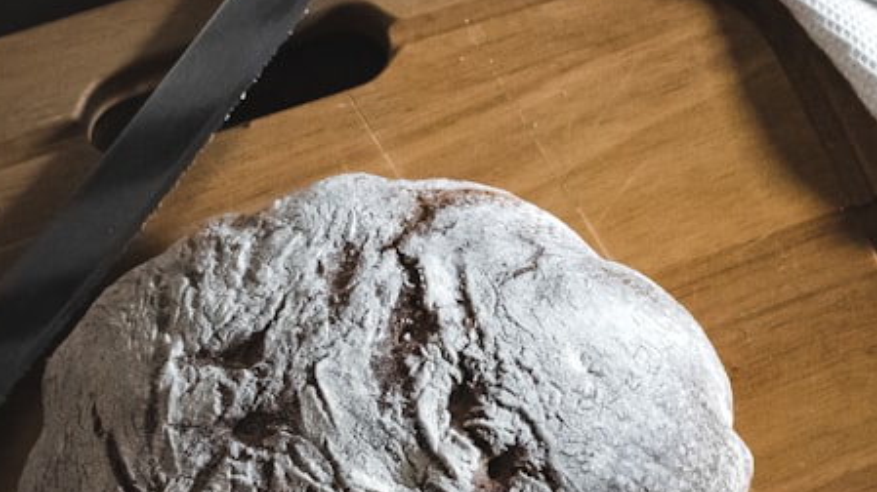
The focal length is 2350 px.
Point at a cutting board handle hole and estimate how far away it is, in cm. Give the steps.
Position in the image: (292, 69)
Edge pixels: (90, 139), (389, 36)
Apparent size = √((389 − 90)² + (139 − 36)²) = 316 px
Physical size ≈ 10.1 cm
Distance from the camera = focal length × physical size / apparent size = 2350 × 10.1 / 316 = 75.1 cm
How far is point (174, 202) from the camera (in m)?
0.710
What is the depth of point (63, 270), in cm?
67.9
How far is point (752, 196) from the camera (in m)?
0.713
